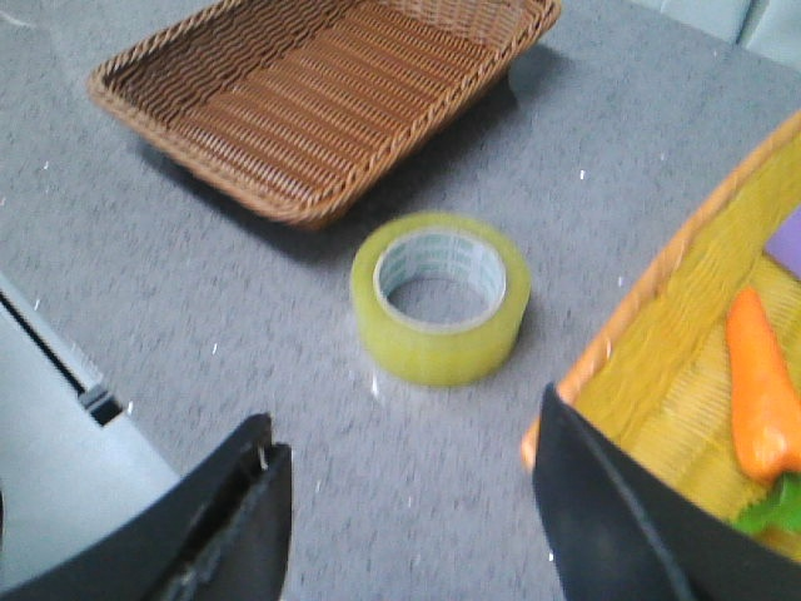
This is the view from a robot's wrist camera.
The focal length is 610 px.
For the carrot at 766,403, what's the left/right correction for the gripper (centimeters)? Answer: right by 19.0 cm
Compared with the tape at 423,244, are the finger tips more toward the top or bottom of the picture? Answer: bottom
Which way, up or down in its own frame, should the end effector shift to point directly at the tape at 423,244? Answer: down
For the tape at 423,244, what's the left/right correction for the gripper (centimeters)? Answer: right by 1.3 cm
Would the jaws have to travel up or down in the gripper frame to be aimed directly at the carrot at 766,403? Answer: down
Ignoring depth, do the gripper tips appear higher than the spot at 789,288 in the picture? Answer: no
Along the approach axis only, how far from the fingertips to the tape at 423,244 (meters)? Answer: approximately 0.299 m
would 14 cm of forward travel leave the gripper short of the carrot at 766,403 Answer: yes
